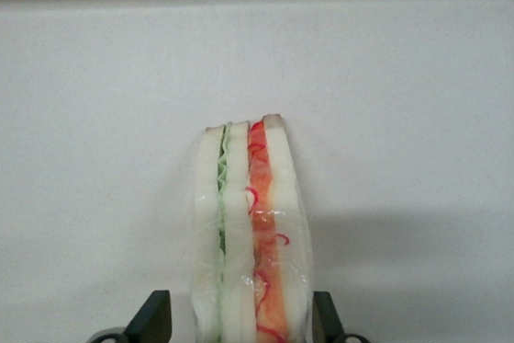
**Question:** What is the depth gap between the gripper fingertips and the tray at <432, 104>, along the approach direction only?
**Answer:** 6.8 centimeters or so.

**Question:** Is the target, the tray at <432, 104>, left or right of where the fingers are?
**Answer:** Right for the tray at <432, 104>.

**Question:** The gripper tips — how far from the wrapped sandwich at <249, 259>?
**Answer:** The fingertips are 3.0 centimeters from the wrapped sandwich at <249, 259>.

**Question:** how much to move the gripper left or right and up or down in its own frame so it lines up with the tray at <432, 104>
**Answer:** The sideways and vertical offset from the gripper's axis to the tray at <432, 104> is 11.2 centimeters right and 9.5 centimeters up.

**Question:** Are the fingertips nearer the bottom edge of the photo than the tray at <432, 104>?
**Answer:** Yes.

